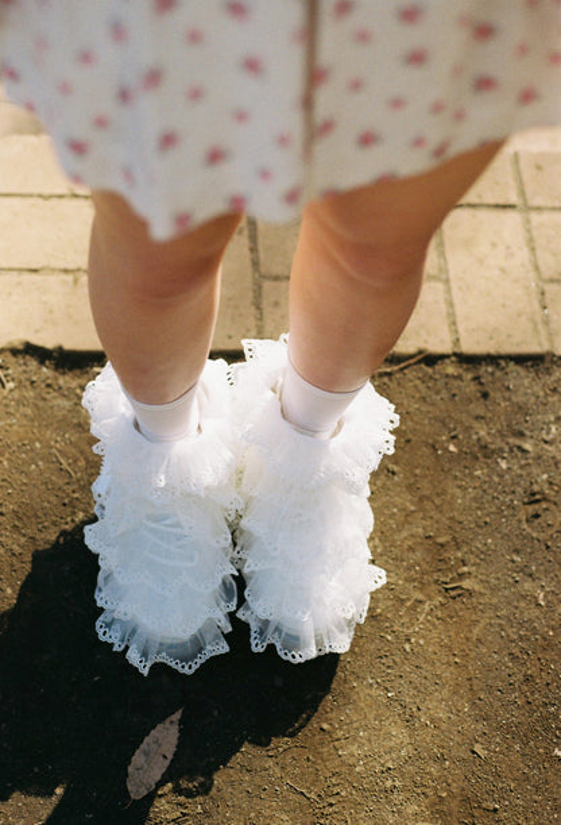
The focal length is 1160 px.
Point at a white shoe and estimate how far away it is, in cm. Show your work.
Position in the image: (305, 515)
Endpoints: (286, 339), (310, 658)
Apparent span = √((310 − 286)² + (658 − 339)²) = 320 px
Real span ≈ 27.9 cm
Depth = focal length × real span / apparent span = 1160 × 27.9 / 320 = 101.1 cm
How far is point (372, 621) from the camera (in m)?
1.123
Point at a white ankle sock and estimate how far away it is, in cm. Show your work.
Position in the image: (312, 405)
Endpoints: (282, 386), (337, 421)
Apparent span = √((337 − 282)² + (421 − 386)²) = 65 px
Real span ≈ 5.4 cm
Depth = focal length × real span / apparent span = 1160 × 5.4 / 65 = 96.4 cm
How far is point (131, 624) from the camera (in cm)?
105.3
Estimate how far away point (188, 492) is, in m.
0.956
